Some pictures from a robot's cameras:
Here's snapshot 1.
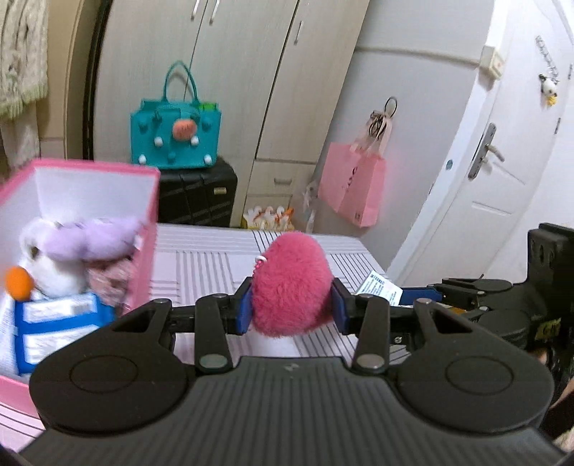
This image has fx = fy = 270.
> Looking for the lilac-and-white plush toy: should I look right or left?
left
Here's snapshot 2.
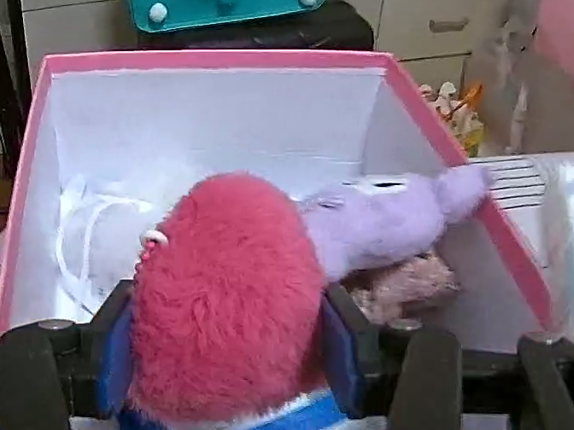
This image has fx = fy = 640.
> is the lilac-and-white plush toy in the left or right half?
right
